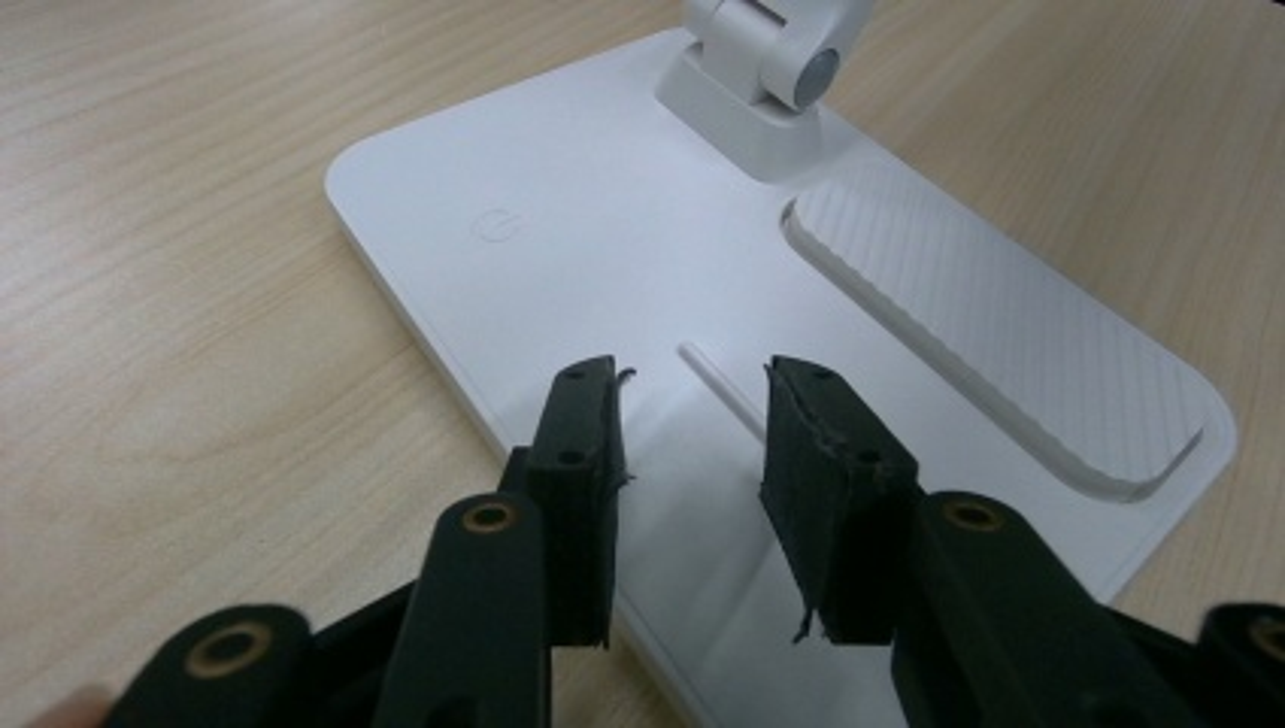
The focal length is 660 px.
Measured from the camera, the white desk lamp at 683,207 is 15.1 centimetres away.
